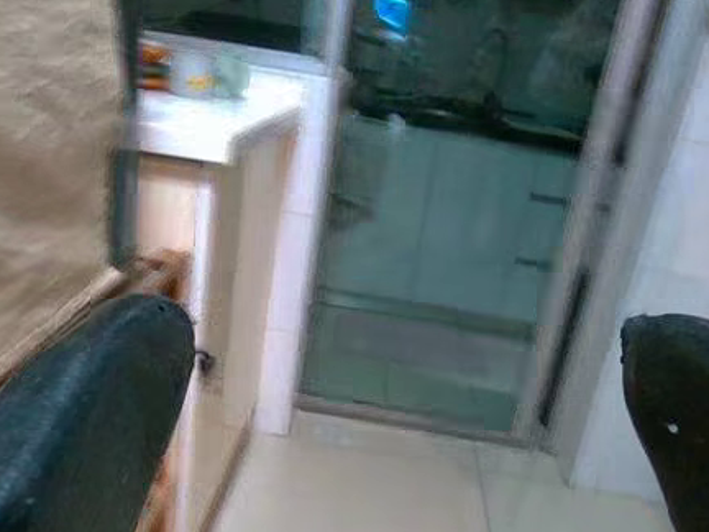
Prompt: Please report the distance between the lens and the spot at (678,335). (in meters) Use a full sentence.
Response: The distance from the camera to the spot at (678,335) is 0.09 meters.

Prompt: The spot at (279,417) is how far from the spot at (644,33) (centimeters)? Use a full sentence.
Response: The actual distance between the spot at (644,33) and the spot at (279,417) is close to 105 centimeters.

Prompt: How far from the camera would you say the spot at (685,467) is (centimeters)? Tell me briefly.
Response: The spot at (685,467) sits 8 centimeters from the camera.

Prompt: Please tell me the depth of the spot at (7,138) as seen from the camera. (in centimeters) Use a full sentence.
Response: Relative to the camera, the spot at (7,138) sits at a depth of 45 centimeters.

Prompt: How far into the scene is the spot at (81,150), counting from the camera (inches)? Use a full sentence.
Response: In this image, the depth of the spot at (81,150) is roughly 22 inches.

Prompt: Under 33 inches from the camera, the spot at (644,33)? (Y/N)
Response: N

